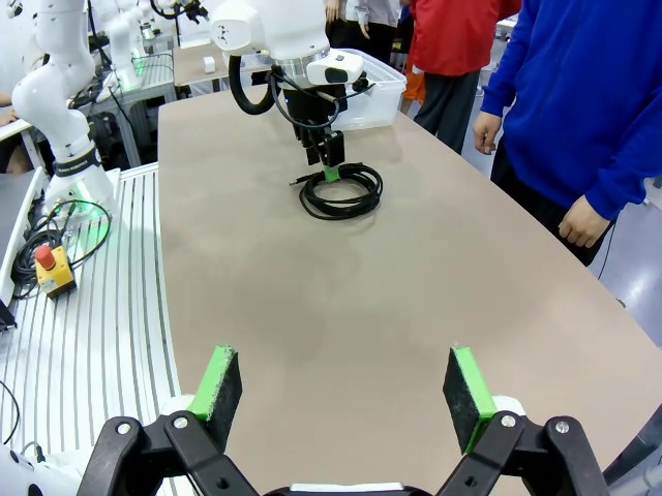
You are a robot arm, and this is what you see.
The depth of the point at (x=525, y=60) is 73.9cm.
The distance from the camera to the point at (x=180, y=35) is 249.3cm.
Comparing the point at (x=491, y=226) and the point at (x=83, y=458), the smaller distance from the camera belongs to the point at (x=83, y=458).
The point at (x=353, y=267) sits 49.9cm from the camera.
